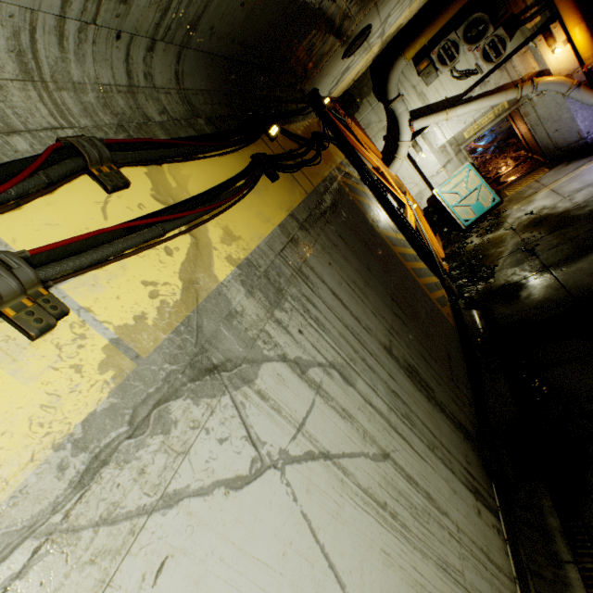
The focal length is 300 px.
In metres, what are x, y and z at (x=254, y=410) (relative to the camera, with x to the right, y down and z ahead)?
(-0.27, 0.73, 1.90)

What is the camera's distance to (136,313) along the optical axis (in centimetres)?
166

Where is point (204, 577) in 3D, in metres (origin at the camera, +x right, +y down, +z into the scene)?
(-0.41, 1.24, 1.30)

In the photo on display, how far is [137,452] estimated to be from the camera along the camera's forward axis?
1.35m

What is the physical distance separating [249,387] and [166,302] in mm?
762

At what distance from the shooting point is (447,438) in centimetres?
371

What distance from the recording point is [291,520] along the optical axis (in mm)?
1722

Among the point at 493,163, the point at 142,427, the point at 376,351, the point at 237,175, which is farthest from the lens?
the point at 493,163

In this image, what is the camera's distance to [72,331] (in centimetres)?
140

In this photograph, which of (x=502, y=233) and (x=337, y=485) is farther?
(x=502, y=233)

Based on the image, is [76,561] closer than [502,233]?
Yes

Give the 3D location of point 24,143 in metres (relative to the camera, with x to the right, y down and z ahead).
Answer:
(-1.53, -0.87, 1.67)

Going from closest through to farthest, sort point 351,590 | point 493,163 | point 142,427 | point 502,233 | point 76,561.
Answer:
1. point 76,561
2. point 142,427
3. point 351,590
4. point 502,233
5. point 493,163

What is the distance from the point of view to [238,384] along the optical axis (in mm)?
1910

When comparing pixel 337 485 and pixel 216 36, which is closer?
pixel 337 485

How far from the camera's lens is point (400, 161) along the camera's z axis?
11.7 metres

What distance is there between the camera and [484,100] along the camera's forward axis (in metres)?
10.2

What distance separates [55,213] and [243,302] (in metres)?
1.24

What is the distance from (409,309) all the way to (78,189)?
15.4 ft

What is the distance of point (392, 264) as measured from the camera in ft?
18.6

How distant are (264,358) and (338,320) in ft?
4.13

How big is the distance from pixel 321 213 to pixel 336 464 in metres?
3.26

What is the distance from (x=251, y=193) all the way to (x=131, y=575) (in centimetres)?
301
